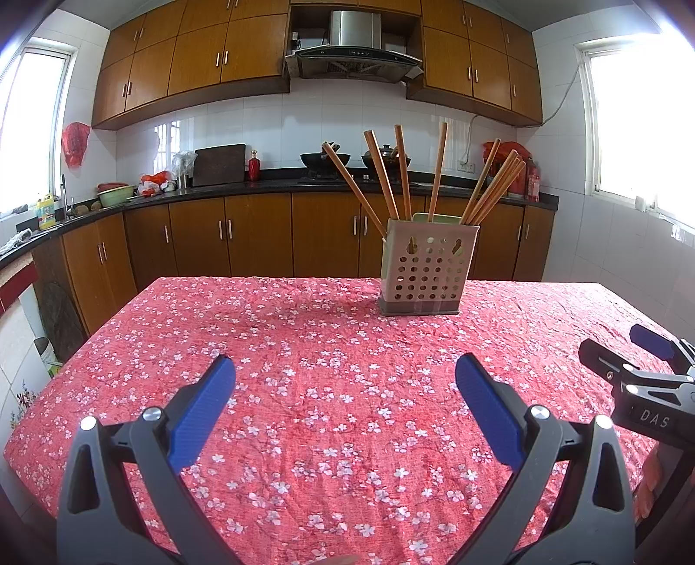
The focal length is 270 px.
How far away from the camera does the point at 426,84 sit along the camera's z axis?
1.337m

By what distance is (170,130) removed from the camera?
1.545 meters

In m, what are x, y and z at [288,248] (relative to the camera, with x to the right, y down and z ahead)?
(-0.330, -0.200, 1.472)

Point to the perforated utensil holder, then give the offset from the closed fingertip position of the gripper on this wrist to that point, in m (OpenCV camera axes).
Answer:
(428, 271), offset (0.116, -0.053, 0.237)

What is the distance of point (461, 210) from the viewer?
1.497 meters

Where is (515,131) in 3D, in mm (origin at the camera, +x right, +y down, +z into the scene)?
(1572, -1422, 1820)

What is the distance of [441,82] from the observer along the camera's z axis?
1.331 meters

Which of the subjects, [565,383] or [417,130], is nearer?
[565,383]

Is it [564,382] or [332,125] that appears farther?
[332,125]

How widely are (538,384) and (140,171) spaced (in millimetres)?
2648

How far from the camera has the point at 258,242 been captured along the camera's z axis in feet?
4.708

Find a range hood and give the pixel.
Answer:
(354, 52)

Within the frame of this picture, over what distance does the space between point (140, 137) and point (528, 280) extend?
3.447 metres

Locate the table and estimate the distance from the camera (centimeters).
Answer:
(130, 391), 20.3 centimeters

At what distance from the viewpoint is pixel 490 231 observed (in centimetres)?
156.9

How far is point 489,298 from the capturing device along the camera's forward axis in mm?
456

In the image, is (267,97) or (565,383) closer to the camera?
(565,383)

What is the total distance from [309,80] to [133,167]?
5.409 ft

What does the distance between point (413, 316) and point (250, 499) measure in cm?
32.8

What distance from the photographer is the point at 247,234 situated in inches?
55.44
